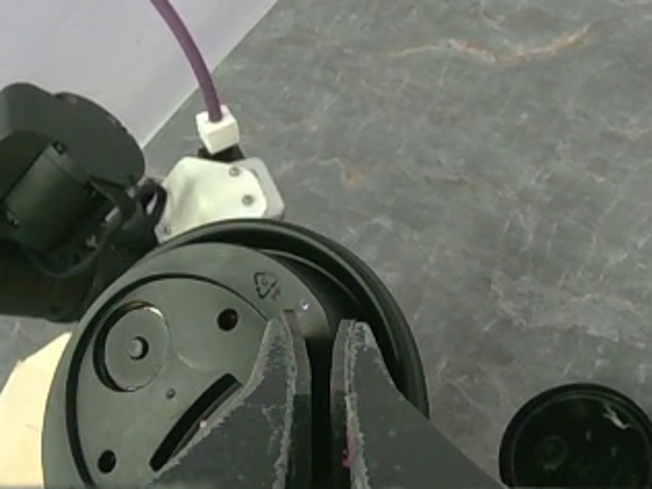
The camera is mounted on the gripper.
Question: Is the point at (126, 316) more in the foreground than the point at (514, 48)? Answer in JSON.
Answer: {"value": true}

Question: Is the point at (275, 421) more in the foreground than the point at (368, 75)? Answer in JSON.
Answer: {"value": true}

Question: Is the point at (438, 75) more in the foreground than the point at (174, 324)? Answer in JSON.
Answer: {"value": false}

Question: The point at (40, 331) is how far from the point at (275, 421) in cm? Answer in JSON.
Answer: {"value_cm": 75.2}

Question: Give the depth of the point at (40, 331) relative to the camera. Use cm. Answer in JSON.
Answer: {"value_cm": 79.4}

